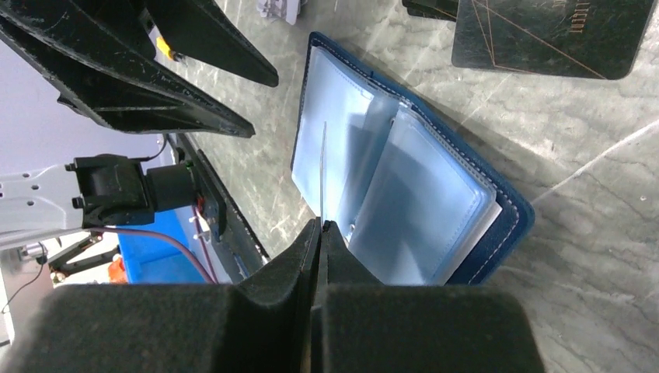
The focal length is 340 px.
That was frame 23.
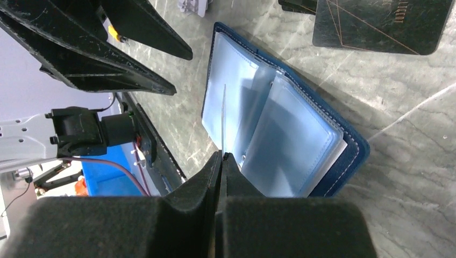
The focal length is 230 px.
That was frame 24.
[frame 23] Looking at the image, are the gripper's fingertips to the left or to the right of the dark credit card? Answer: Left.
